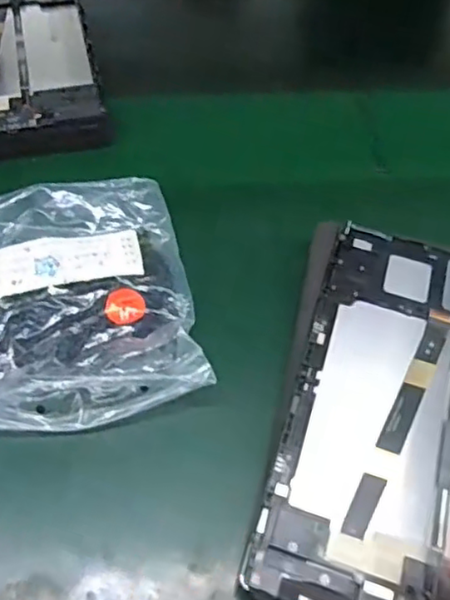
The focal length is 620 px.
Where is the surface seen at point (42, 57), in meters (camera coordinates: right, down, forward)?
(-0.163, -0.217, 0.541)

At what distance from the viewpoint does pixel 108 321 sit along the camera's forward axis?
403mm

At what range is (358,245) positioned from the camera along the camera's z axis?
16.59 inches

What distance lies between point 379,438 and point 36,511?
194 millimetres

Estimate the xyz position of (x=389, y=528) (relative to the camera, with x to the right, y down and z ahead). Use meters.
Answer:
(0.083, 0.115, 0.326)

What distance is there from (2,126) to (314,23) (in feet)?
2.672

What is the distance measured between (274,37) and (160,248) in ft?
2.849

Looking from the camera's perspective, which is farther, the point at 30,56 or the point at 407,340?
the point at 30,56

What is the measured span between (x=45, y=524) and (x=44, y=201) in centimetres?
21.0

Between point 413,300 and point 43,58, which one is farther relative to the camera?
point 43,58

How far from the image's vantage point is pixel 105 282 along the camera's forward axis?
405mm

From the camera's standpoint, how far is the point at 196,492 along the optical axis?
0.357m

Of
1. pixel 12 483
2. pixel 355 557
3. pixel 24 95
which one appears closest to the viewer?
pixel 355 557

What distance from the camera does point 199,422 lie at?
1.231ft

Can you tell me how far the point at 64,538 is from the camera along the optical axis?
0.343 metres

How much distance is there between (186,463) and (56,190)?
0.681 feet

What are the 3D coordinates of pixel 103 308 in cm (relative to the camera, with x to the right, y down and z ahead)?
(-7.9, 0.5, 40.3)

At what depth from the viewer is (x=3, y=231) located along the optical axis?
42.1 cm

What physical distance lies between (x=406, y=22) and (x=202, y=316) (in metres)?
0.883

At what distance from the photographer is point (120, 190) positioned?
444 mm

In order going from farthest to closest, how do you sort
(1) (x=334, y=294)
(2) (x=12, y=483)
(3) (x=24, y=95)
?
(3) (x=24, y=95)
(1) (x=334, y=294)
(2) (x=12, y=483)

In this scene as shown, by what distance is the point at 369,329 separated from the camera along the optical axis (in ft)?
1.279
